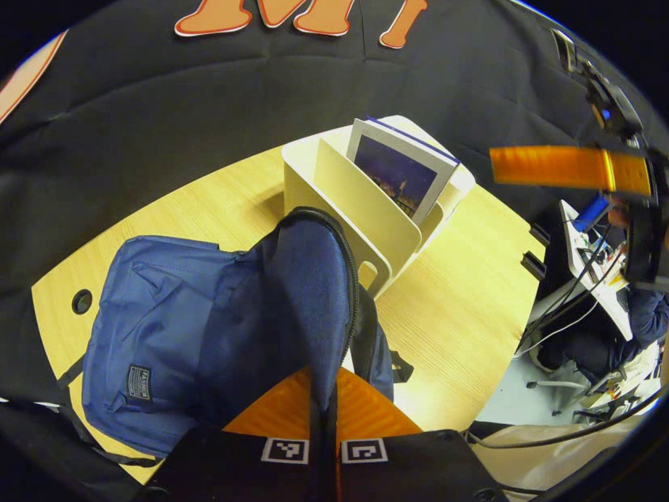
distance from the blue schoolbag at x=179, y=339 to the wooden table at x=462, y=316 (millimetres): 469
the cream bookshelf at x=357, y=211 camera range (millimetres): 423
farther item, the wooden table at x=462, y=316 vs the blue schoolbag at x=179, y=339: wooden table
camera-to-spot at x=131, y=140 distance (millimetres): 292
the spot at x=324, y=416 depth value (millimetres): 84
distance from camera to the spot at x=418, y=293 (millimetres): 453
